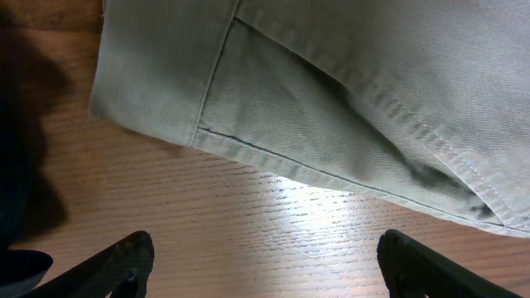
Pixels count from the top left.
the cloth located at (359, 95) L/R	right
the cloth located at (359, 95) distance along gripper axis (cm)	3.6
